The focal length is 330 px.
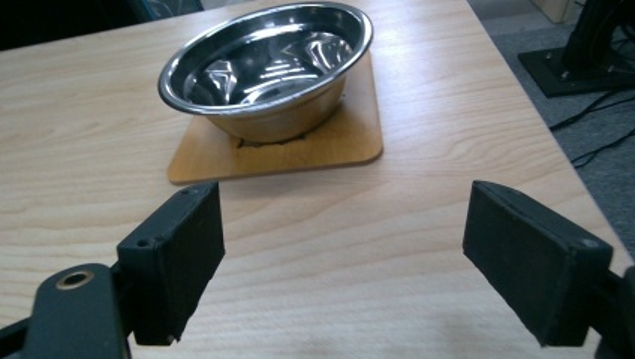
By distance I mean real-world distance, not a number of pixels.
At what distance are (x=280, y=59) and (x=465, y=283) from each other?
203mm

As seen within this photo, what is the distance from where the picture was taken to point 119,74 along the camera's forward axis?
1.170ft

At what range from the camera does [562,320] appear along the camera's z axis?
6.5 cm

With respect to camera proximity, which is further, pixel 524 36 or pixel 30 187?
pixel 524 36

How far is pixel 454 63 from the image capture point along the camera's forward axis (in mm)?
235

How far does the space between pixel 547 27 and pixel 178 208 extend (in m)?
1.833

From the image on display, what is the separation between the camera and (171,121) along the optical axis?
26.2 centimetres

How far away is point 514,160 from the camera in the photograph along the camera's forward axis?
6.52 inches

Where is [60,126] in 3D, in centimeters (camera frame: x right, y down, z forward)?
(-23.7, -4.9, 29.9)

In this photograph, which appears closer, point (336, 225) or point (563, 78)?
point (336, 225)

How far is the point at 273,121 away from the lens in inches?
7.11

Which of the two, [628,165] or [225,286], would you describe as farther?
[628,165]

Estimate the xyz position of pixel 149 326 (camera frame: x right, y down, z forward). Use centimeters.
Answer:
(-3.6, 3.2, 6.9)

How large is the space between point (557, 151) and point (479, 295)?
9.2 cm

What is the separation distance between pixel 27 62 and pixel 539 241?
2.051ft

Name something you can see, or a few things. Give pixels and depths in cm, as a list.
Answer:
- bowl (265, 65): 25.5 cm

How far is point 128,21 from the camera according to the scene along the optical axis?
4.218ft

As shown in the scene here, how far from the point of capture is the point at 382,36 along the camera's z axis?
0.285m
